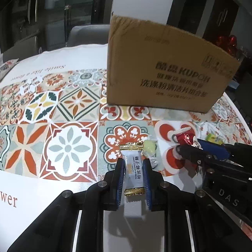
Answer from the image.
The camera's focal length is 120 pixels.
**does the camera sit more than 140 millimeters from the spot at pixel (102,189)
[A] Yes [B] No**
B

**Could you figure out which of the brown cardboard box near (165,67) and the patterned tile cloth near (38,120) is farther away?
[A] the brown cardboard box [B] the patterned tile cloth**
B

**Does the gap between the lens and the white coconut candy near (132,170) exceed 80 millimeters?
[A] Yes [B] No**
A

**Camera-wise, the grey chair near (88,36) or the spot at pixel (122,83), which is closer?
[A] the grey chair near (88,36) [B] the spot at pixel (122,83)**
B

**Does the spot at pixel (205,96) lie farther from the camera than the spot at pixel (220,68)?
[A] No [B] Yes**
B

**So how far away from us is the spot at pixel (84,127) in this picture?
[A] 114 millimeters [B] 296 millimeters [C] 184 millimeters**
C

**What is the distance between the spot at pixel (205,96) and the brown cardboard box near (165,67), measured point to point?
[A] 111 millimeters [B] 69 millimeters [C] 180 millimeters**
A

